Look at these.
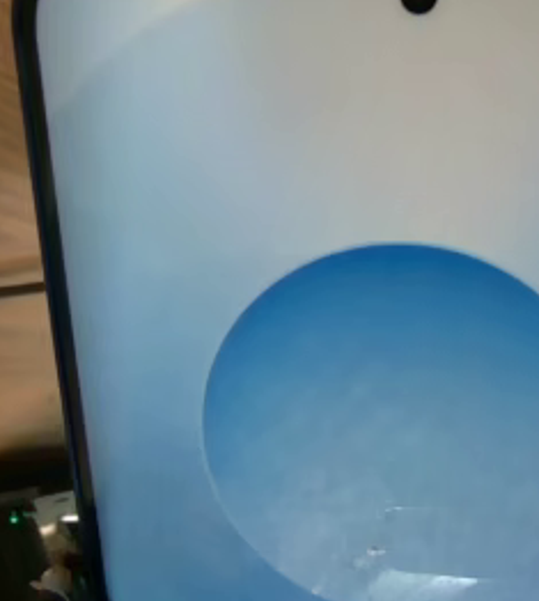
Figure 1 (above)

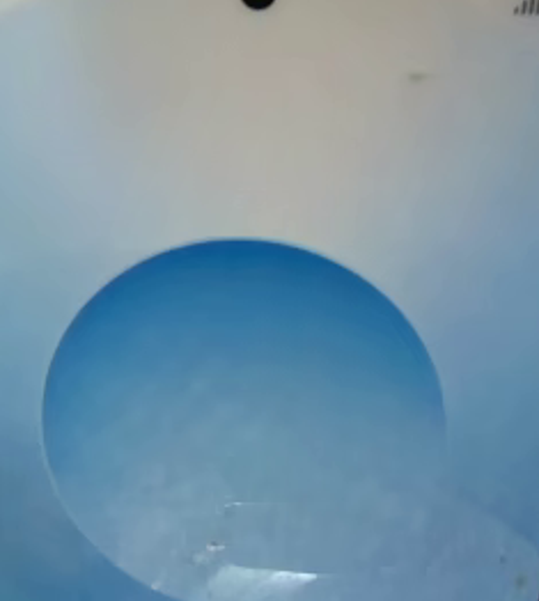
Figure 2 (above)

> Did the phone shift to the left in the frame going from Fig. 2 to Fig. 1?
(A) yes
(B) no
B
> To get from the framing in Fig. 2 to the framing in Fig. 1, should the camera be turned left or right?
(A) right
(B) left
B
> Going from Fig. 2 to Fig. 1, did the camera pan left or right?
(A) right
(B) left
B
